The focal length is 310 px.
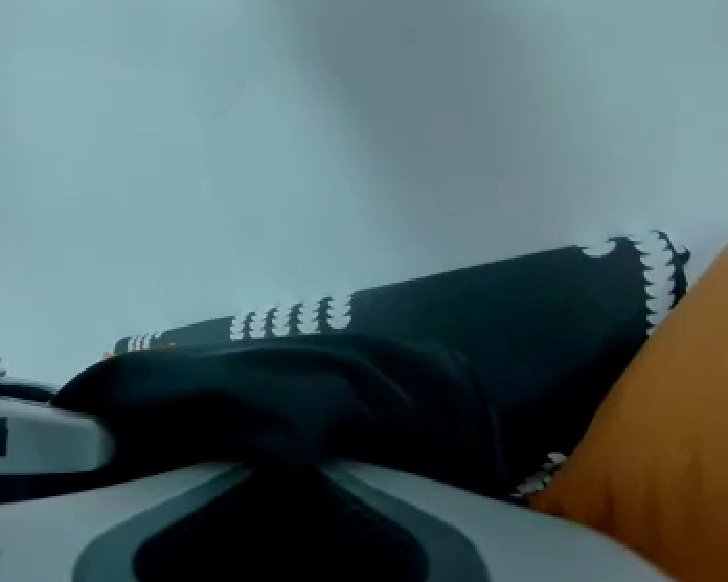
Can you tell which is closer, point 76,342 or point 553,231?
point 553,231

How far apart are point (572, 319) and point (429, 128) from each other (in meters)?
0.30

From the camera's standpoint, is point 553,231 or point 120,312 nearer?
point 553,231

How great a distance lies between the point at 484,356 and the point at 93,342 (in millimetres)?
1511

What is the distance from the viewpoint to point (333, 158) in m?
0.44

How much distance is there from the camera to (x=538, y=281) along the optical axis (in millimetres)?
416

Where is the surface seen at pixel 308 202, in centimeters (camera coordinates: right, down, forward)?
(-8.5, -14.2, 49.1)

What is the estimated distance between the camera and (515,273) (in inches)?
17.00

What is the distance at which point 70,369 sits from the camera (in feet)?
4.18

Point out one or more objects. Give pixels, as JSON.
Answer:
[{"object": "backpack", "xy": [279, 386]}]

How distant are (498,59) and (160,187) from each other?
622 millimetres

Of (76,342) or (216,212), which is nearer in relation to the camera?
(216,212)

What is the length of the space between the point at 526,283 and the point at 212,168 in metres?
0.53

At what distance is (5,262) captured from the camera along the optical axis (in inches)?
42.59

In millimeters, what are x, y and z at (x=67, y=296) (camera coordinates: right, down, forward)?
(-1206, 9, 951)

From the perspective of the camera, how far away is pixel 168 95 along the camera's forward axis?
441 millimetres

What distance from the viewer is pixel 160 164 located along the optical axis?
521 millimetres

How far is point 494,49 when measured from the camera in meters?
0.32
